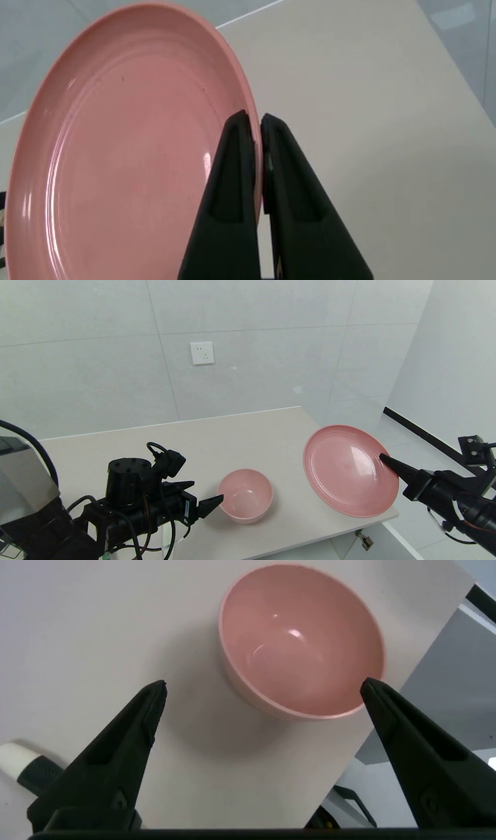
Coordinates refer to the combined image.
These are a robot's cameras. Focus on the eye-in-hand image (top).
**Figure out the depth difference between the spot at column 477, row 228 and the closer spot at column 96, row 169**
96 millimeters more distance.

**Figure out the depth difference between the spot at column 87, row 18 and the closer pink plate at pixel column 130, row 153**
550 millimeters more distance.

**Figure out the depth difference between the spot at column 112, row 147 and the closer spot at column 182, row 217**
33 millimeters more distance.

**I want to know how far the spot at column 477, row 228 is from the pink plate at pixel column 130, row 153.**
279 millimeters

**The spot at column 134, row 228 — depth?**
Looks like 156 millimeters.

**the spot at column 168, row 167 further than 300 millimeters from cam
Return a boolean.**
false

